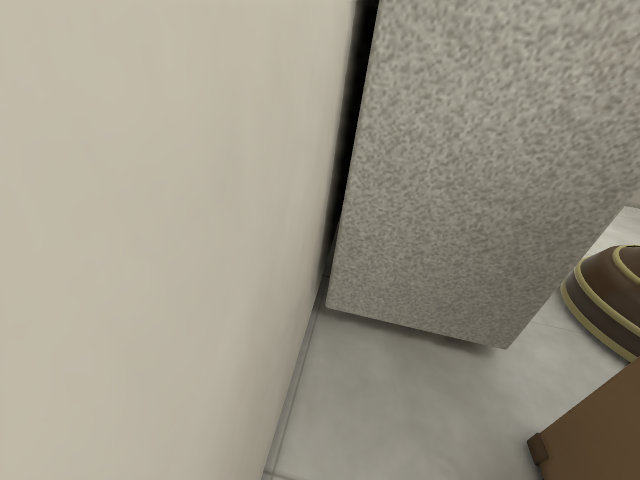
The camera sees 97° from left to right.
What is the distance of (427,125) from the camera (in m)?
0.525

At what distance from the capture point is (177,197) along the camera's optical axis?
0.117m

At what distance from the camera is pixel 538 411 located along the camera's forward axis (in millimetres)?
716

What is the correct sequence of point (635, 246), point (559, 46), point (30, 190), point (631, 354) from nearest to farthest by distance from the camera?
point (30, 190), point (559, 46), point (631, 354), point (635, 246)

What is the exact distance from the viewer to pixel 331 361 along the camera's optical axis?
76.5cm

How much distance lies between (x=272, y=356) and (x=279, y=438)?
0.332 meters

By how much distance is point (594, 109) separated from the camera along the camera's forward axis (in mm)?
463

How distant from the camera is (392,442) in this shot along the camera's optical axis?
622 millimetres

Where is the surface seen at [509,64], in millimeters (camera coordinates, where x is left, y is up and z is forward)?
(-305, 282, 453)

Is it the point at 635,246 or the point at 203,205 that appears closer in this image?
the point at 203,205

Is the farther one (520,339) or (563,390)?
(520,339)

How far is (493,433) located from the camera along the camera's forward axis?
0.661m

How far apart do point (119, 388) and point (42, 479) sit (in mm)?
28

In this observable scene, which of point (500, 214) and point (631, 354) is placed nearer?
point (500, 214)

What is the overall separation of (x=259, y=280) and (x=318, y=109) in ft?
0.762

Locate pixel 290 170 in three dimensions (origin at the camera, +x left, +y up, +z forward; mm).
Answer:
(30, 70, 285)

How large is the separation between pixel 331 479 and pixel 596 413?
19.87 inches

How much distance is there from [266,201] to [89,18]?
16.4cm

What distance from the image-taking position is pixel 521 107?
481mm

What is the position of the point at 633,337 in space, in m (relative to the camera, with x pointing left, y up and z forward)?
(-0.937, -0.291, 0.842)

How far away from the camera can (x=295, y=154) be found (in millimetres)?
291

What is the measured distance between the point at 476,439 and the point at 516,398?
185 mm

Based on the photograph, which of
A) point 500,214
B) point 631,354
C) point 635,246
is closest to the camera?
point 500,214
